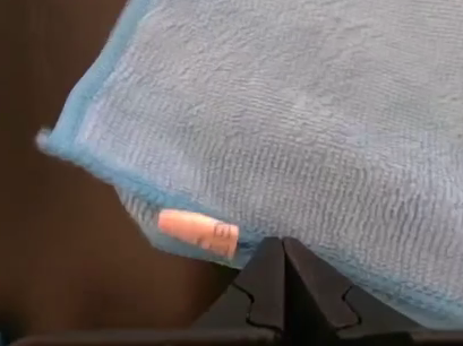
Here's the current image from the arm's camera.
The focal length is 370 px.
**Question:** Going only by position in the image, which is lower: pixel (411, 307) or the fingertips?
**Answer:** Pixel (411, 307) is lower in the image.

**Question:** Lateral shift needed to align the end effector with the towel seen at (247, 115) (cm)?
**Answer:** 1.1 centimetres to the left, roughly.

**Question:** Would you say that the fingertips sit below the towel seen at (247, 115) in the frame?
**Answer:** Yes.

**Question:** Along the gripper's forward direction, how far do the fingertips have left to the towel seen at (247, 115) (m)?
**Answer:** Something like 0.017 metres.

